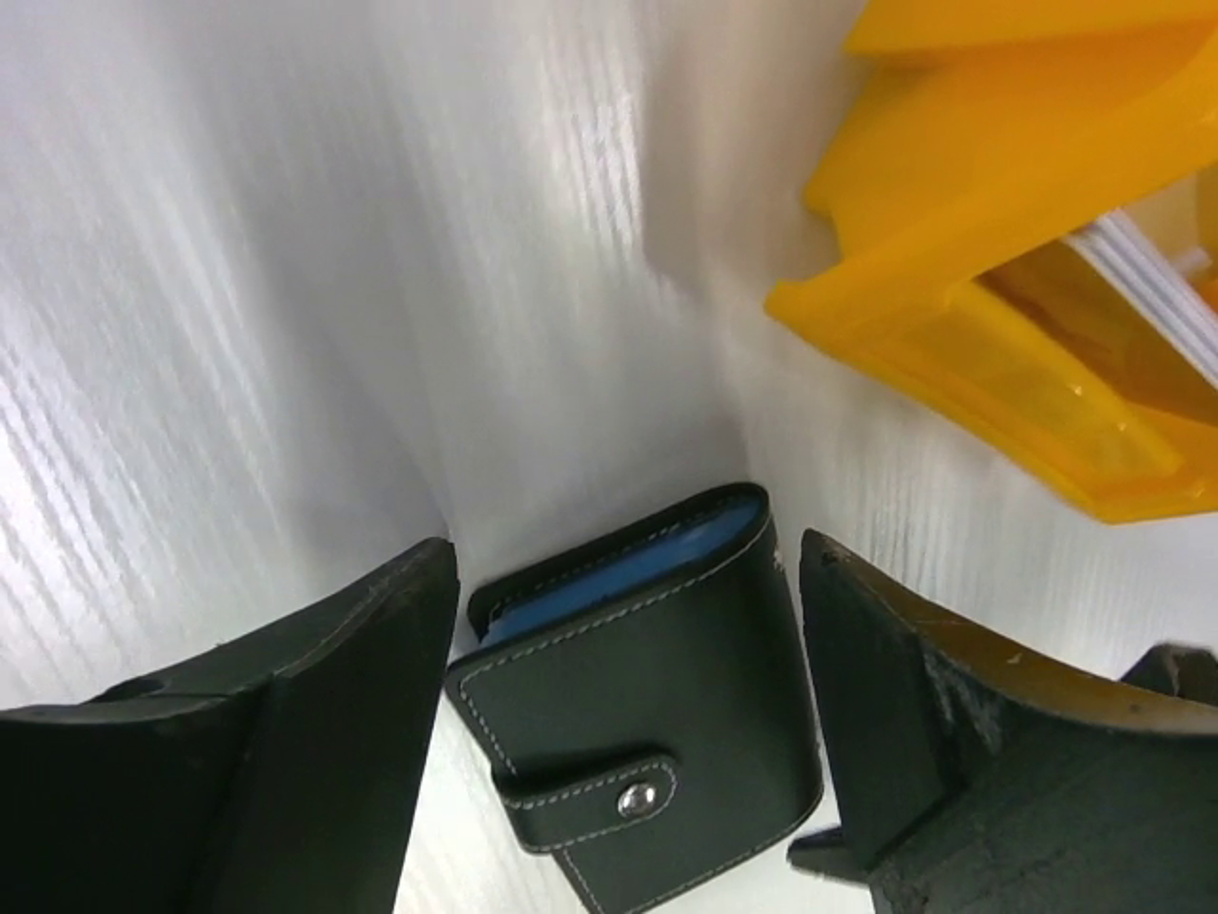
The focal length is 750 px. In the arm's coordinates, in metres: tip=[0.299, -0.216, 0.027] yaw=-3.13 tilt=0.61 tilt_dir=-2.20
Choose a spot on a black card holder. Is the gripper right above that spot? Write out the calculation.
Black card holder: at (644, 728)
Spot straight below the gripper: (601, 527)
Error right in the picture ≈ 0.004 m
Error up in the picture ≈ -0.046 m
Picture right, in the arm's axes = (cos(yaw), sin(yaw)) = (cos(-3.13), sin(-3.13)) = (-1.000, -0.012)
Picture up, in the arm's axes = (-sin(yaw), cos(yaw)) = (0.012, -1.000)
Move = error right × picture right + error up × picture up = 0.004 × (-1.000, -0.012) + (-0.046) × (0.012, -1.000) = (-0.005, 0.046) m
New position = tip + move = (0.299, -0.216) + (-0.005, 0.046) = (0.294, -0.170) m
Distance to move = √((-0.005)² + 0.046²) = 0.046 m
Lined up (within 0.02 m)? 0.046 ≥ 0.02, so no
